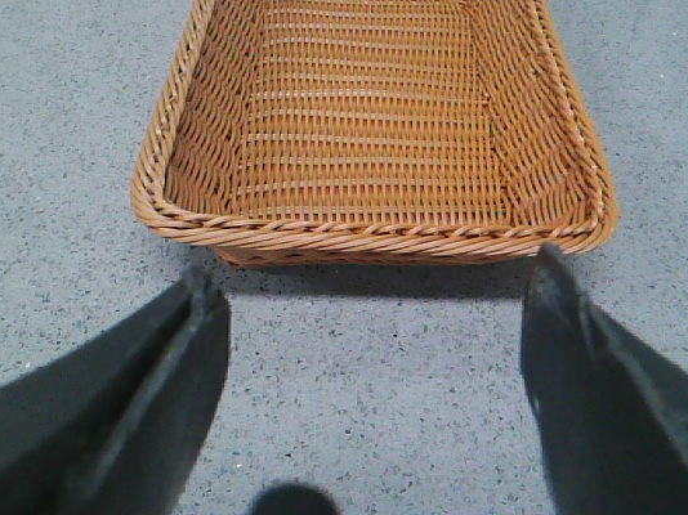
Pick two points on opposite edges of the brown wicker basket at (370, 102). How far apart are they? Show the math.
True size ≈ 24.3 cm
Opposite edges: (164, 88), (576, 88)
Size in pixels = 576 − 164 = 412 px
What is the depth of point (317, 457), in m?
0.290
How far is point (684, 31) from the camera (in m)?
0.574
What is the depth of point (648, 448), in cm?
7.7
